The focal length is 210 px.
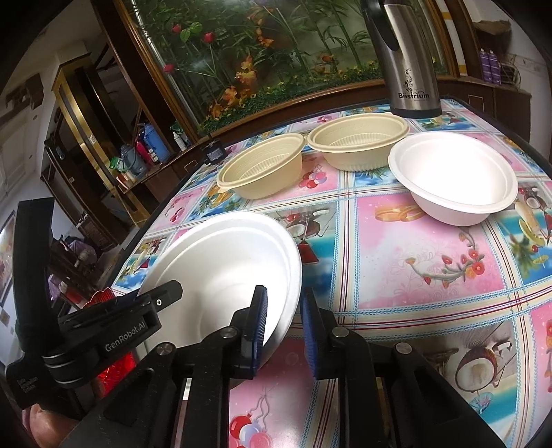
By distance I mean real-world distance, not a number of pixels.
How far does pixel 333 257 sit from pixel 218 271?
0.347ft

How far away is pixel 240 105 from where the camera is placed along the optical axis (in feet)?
3.74

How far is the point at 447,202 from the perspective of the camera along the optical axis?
0.11m

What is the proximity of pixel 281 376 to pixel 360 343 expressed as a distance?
8.0 cm

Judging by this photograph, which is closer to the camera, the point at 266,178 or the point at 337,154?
the point at 337,154

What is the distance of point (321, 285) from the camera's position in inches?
6.41

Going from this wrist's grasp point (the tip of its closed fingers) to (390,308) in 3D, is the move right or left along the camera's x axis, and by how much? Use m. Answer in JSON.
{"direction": "right", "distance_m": 0.073}

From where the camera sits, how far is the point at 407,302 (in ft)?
0.40

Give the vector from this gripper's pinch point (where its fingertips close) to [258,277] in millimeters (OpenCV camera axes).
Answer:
(-21, -2, 50)

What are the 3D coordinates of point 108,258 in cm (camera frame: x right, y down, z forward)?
(-312.3, 38.6, 287.4)

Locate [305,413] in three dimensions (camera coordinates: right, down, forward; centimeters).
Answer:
(1.4, 10.8, 9.6)

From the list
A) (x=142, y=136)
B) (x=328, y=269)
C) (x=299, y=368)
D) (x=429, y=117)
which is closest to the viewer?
(x=299, y=368)

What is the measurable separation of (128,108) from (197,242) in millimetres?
2408

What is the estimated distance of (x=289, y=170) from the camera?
26.3cm

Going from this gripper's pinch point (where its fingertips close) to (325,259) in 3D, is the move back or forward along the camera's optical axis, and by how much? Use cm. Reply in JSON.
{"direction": "forward", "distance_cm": 5.0}

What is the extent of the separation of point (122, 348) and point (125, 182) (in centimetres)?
214.7

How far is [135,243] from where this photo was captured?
0.41 m

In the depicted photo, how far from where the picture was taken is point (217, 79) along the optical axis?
1040 mm

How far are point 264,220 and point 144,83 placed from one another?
182.8cm

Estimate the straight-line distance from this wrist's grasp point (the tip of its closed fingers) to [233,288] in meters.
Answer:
0.07

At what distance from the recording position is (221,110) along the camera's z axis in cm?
118.5

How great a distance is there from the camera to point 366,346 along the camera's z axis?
0.223ft

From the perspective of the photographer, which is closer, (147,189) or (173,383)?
(173,383)

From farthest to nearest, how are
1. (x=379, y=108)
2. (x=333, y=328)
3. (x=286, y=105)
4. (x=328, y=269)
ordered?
(x=286, y=105), (x=379, y=108), (x=328, y=269), (x=333, y=328)

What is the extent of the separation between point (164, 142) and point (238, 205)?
4.952ft

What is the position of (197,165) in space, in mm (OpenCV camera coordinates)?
(-272, -233, 623)

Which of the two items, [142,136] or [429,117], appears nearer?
[429,117]
